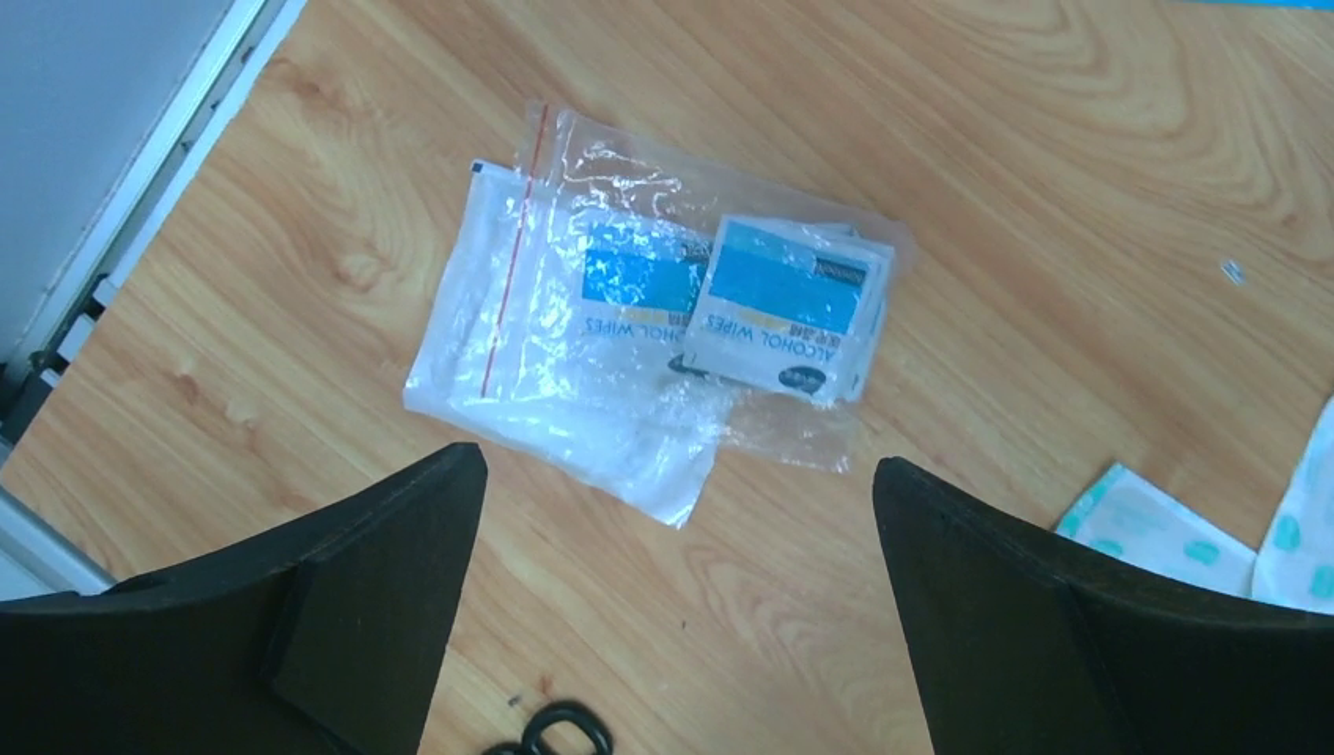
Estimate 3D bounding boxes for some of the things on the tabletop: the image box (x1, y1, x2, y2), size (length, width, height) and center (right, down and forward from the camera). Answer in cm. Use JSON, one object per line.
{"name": "white plastic packet", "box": [403, 162, 728, 527], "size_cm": [11.0, 8.7, 1.7], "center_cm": [-2.8, -0.9, 22.8]}

